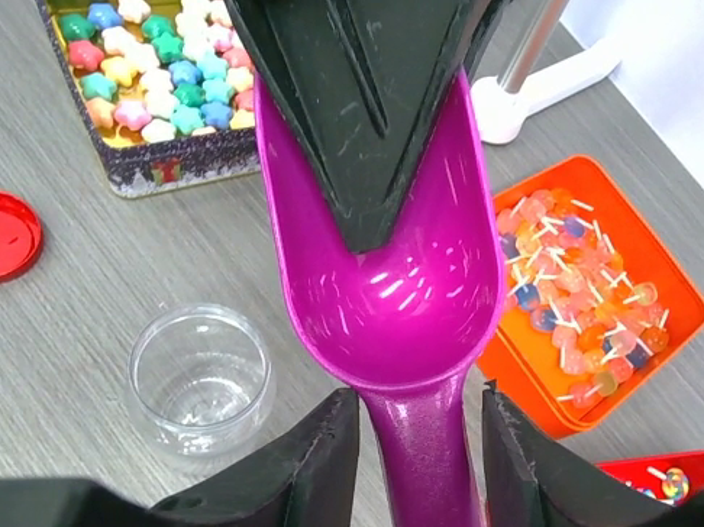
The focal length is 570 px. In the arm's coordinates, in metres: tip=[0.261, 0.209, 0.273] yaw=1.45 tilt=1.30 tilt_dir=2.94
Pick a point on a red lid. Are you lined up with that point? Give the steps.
Red lid: pixel (2, 226)
Where the gripper would land, going straight down: (420, 406)
Gap right in the picture: about -0.214 m
Gap up in the picture: about 0.169 m
Picture right, in the arm's axes = (cos(yaw), sin(yaw)) = (cos(1.45), sin(1.45)) = (0.121, 0.993)
Picture up, in the arm's axes = (-sin(yaw), cos(yaw)) = (-0.993, 0.121)
Move = gap right * picture right + gap up * picture up = -0.214 * (0.121, 0.993) + 0.169 * (-0.993, 0.121) = (-0.194, -0.192) m
Goal = tip + move = (0.261, 0.209) + (-0.194, -0.192) = (0.067, 0.017) m
Length of the move = sqrt((-0.194)^2 + (-0.192)^2) = 0.273 m
Lined up (within 0.02 m)? 0.273 >= 0.02, so no
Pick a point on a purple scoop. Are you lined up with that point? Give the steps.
Purple scoop: pixel (397, 317)
Where the gripper would land, going straight down: (420, 406)
Gap right in the picture: about -0.006 m
Gap up in the picture: about 0.026 m
Picture right, in the arm's axes = (cos(yaw), sin(yaw)) = (cos(1.45), sin(1.45)) = (0.121, 0.993)
Picture up, in the arm's axes = (-sin(yaw), cos(yaw)) = (-0.993, 0.121)
Move = gap right * picture right + gap up * picture up = -0.006 * (0.121, 0.993) + 0.026 * (-0.993, 0.121) = (-0.027, -0.003) m
Goal = tip + move = (0.261, 0.209) + (-0.027, -0.003) = (0.234, 0.206) m
Length of the move = sqrt((-0.027)^2 + (-0.003)^2) = 0.027 m
Lined up (within 0.02 m)? 0.027 >= 0.02, so no
